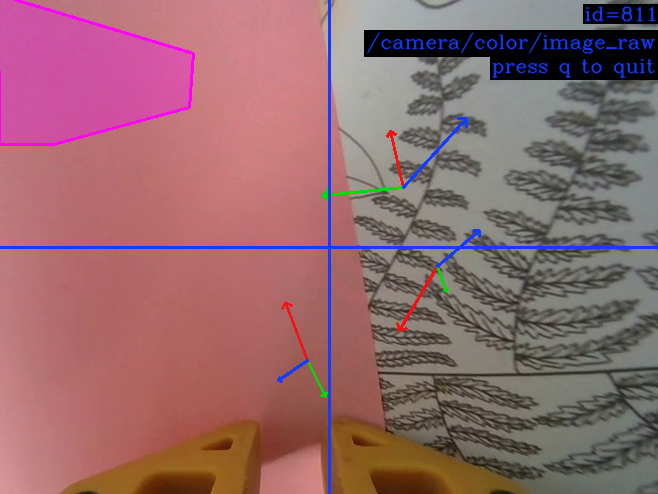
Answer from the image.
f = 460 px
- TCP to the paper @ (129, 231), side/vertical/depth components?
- left: 31 millimetres; up: 42 millimetres; forward: 11 millimetres
